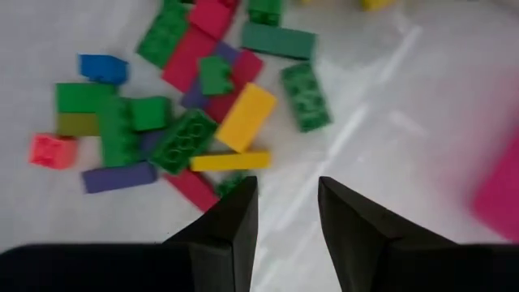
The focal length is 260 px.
Width across the small green block @ (152, 109), please. [inches] Format: JSON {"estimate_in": 1.4}
Width of the blue square block @ (103, 68) please. [inches] Format: JSON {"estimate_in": 1.0}
